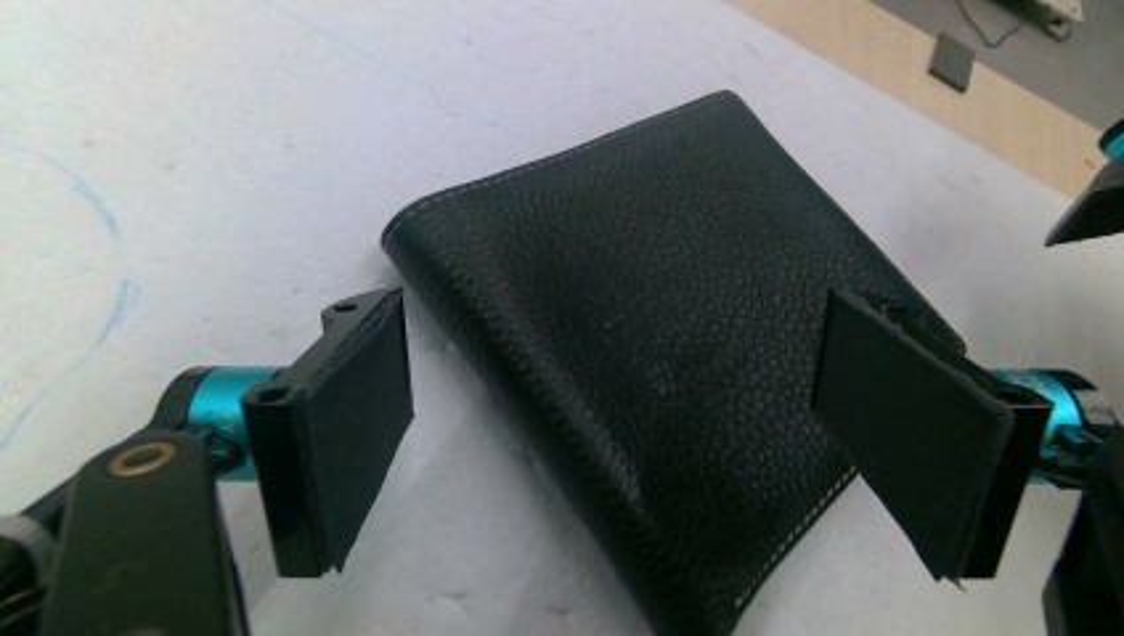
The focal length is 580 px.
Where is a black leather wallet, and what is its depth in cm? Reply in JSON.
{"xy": [621, 271], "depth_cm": 12.1}
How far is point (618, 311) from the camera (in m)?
0.12
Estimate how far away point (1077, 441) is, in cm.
7.2
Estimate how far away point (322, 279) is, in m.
0.12
